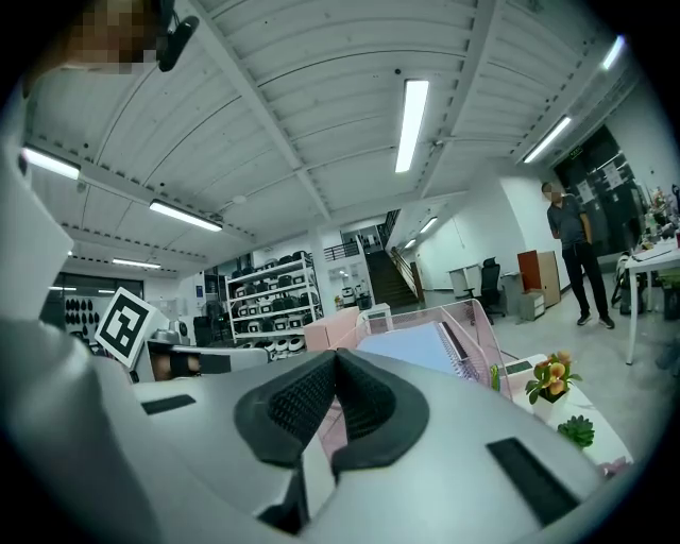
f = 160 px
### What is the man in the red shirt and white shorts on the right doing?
The man on the right is actually wearing a dark shirt and dark trousers, and he is standing.

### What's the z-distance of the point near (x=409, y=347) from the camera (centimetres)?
29 centimetres

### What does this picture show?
It is a wide fisheye view past a gripper toward a pink mesh desk organizer and small plants, in a spacious indoor workspace with shelves, stairs and a standing man.

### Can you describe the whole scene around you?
Your gripper with black textured fingertips is in front of a pink mesh organizer holding papers and a spiral-bound item, with small potted plants to its right. Beyond it is a large room with a white ceiling, long strip lights, shelves full of dark items, and a staircase at the back. A man in dark clothes stands on the right near a white table, and part of another person's blurred head shows at the top left.

